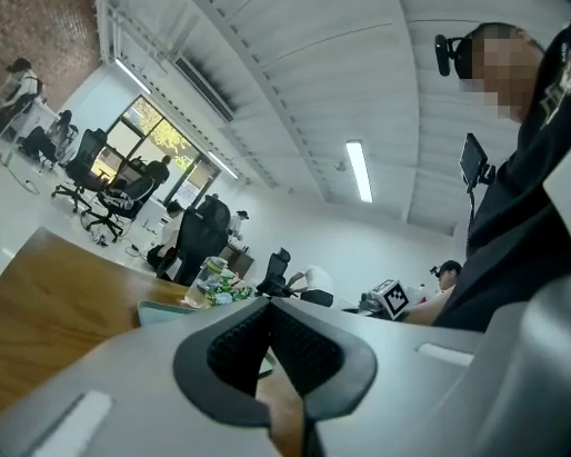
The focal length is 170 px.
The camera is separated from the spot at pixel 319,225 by 3.7 m.
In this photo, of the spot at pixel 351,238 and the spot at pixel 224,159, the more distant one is the spot at pixel 224,159.
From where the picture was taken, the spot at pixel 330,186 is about 3.6 m away.
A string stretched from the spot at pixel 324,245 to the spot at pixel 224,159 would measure 3.9 m.
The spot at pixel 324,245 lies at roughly 3.4 m from the camera.
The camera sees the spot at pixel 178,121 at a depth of 3.6 m.
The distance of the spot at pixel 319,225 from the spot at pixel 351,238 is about 0.8 m.
